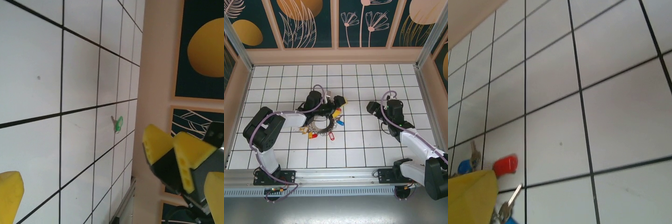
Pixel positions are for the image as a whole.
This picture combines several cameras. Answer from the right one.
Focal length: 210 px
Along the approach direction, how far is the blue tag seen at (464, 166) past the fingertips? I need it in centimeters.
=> Approx. 19.5 centimeters
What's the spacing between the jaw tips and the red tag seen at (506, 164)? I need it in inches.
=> Approx. 8.7 inches
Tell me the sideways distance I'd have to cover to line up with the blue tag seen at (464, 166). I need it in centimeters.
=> 20.0 centimeters to the left
